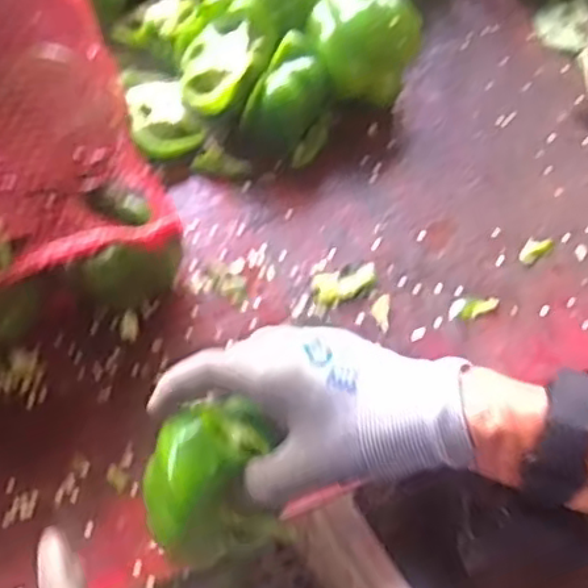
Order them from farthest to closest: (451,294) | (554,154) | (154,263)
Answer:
(554,154)
(451,294)
(154,263)

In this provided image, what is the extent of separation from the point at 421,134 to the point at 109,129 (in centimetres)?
27.7

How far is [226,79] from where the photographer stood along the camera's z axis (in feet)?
2.072

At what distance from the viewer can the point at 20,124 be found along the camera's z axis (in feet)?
1.566

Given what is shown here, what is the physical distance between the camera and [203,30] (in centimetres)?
65.0

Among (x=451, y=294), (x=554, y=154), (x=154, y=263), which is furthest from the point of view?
(x=554, y=154)

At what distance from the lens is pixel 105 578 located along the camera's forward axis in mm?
478

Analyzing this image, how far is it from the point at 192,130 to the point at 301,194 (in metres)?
0.105

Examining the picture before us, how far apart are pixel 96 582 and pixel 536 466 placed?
28.2 centimetres

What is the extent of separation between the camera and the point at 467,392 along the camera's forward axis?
0.366 meters

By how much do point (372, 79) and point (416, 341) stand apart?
0.231m

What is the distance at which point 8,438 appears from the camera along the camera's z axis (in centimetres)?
52.7

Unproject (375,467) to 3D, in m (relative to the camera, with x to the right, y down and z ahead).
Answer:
(0.039, 0.082, 0.364)

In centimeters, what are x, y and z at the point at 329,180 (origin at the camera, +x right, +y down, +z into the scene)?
(3.0, -9.2, 65.1)

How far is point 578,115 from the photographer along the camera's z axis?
27.18 inches

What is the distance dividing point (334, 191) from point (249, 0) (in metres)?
0.163

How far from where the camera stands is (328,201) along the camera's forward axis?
638 millimetres

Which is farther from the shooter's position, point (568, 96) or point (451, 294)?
point (568, 96)

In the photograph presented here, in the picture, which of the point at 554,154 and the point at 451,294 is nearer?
the point at 451,294

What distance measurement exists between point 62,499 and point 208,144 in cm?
31.1

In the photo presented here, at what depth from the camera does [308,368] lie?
37.3cm

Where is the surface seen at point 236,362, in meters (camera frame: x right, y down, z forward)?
(-0.028, 0.034, 0.377)
